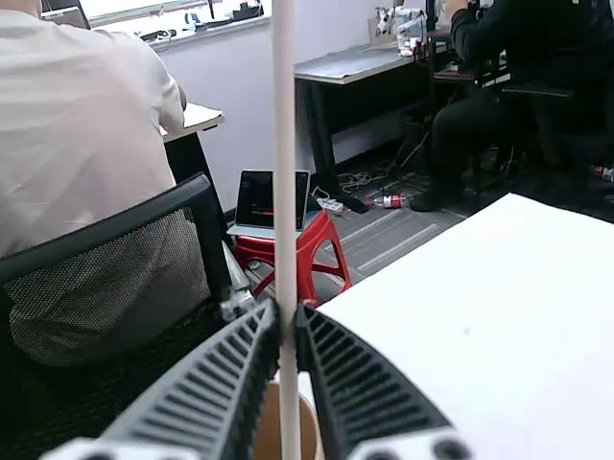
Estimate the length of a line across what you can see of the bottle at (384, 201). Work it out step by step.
Real span ≈ 18.1 cm
Edges: (368, 201), (408, 201)
Span in the image = 408 − 368 = 40 px
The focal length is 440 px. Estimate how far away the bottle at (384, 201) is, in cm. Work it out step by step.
Distance from the camera = focal length × real span ÷ span in the image = 440 × 18.1 ÷ 40 = 199.1 cm
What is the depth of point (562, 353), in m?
0.396
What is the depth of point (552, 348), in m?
0.400
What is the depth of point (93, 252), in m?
0.542
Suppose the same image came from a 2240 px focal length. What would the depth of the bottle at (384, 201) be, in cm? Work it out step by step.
Distance from the camera = focal length × real span ÷ span in the image = 2240 × 18.1 ÷ 40 = 1013.6 cm
